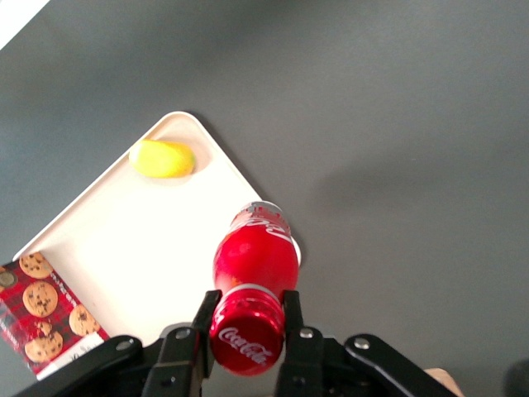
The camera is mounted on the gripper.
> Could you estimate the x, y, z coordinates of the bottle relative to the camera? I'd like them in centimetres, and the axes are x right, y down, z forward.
-0.5, 3.0, 14.9
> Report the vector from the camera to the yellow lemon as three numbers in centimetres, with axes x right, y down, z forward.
-13.4, -4.8, 38.3
